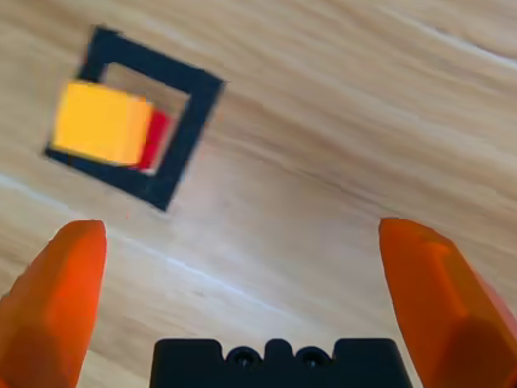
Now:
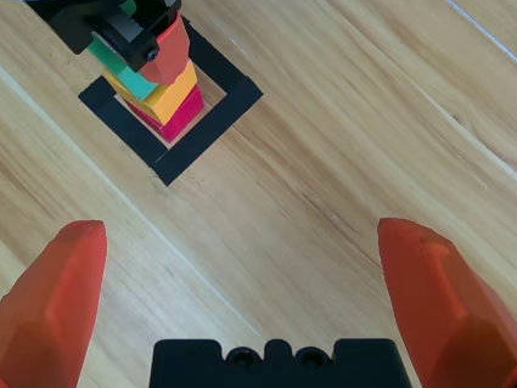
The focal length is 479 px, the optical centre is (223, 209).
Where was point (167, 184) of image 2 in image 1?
[164, 210]
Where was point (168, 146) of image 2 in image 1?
[151, 173]
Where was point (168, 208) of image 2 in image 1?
[175, 234]
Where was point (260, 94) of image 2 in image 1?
[224, 83]
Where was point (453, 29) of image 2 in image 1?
out of view
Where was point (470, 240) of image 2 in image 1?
[492, 155]
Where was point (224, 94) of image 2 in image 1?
[186, 97]
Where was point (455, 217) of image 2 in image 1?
[470, 137]
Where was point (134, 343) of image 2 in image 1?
hidden
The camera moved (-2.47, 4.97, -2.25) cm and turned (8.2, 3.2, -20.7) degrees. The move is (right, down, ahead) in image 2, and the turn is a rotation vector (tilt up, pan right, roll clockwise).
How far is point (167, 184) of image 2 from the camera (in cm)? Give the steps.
Same point in image 1: (164, 210)
Lens distortion: small
Without the rotation = (164, 210) rotated by (-8.2, -3.2, 20.7) degrees = (128, 252)
Parallax in y = 252 - 184 = 68 px
Pixels from centre = 252 - 209 = 43 px
Depth = (focal length * move down - pixels from centre * move ahead) / parallax = (479 * 4.97 - 43 * (-2.25)) / 68 = (2380.63 - (-96.75)) / 68 = 2477.38 / 68 = 36.4 cm
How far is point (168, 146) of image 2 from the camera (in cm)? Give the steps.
Same point in image 1: (151, 173)
Lens distortion: small
Without the rotation = (151, 173) rotated by (-8.2, -3.2, 20.7) degrees = (130, 212)
Parallax in y = 212 - 146 = 66 px
Pixels from centre = 212 - 209 = 3 px
Depth = (focal length * move down - pixels from centre * move ahead) / parallax = (479 * 4.97 - 3 * (-2.25)) / 66 = (2380.63 - (-6.75)) / 66 = 2387.38 / 66 = 36.2 cm
